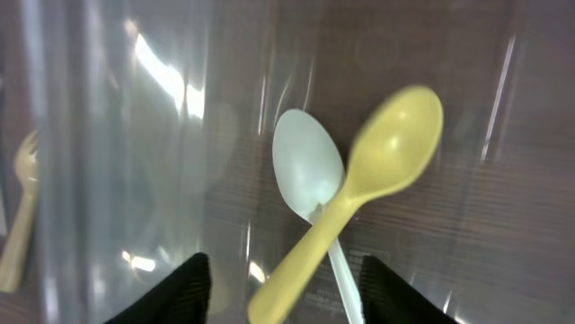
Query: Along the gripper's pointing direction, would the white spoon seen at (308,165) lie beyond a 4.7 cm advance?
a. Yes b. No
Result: a
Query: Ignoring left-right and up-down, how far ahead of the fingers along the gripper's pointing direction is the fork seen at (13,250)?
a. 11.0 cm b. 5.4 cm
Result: a
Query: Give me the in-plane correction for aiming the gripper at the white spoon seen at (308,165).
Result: Right 1.2 cm, up 0.5 cm
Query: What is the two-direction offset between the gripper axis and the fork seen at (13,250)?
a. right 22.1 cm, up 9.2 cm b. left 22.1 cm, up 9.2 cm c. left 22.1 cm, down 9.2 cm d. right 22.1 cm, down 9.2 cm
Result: c
